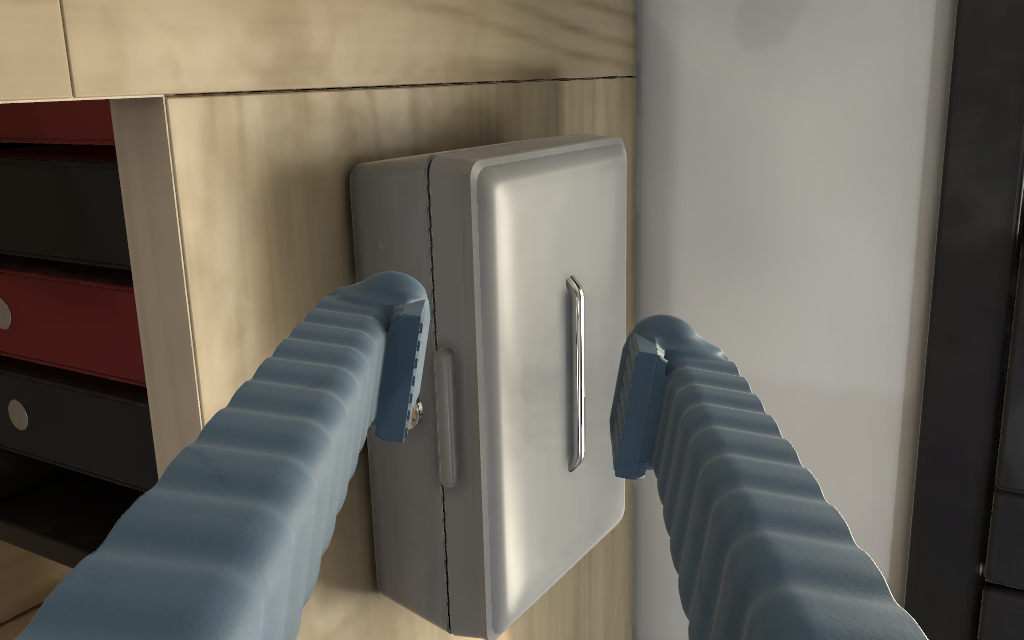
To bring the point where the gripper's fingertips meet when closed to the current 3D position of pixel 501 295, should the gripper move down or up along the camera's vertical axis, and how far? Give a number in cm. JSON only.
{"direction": "up", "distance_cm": 2.8}

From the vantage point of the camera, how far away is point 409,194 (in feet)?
1.45

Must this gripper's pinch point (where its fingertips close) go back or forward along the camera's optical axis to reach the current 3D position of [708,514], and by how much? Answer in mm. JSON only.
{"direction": "back", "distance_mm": 125}

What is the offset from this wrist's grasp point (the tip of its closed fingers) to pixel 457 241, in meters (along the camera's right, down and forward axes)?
(-0.028, -0.052, 0.133)

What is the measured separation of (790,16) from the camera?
0.67 metres

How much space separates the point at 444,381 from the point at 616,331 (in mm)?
150

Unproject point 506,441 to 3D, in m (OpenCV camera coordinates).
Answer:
(-0.003, 0.060, 0.466)

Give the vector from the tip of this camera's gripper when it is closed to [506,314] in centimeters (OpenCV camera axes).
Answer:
(-0.5, -1.9, 15.0)

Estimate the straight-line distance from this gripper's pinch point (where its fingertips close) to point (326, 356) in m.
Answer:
0.10

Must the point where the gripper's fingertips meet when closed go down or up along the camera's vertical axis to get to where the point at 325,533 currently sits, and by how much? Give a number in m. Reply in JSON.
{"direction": "down", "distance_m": 0.024}

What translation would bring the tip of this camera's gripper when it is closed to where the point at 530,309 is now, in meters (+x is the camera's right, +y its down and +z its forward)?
(0.006, -0.022, 0.169)

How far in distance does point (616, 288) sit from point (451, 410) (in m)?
0.15

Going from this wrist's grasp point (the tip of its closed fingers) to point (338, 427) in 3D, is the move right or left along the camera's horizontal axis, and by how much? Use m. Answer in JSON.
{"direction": "left", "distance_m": 0.035}

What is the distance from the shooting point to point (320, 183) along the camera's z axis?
45.2 cm

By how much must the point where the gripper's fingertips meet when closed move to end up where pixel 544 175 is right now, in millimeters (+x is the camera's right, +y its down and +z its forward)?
(13, -88, 167)

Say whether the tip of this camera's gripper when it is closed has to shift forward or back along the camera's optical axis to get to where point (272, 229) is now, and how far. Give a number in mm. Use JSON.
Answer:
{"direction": "forward", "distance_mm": 126}

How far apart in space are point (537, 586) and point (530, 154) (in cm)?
23.0

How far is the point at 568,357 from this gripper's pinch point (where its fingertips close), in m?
0.21

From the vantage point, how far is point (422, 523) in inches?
19.20

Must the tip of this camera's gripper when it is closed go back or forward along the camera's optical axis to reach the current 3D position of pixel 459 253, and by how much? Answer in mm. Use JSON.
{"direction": "forward", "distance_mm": 134}
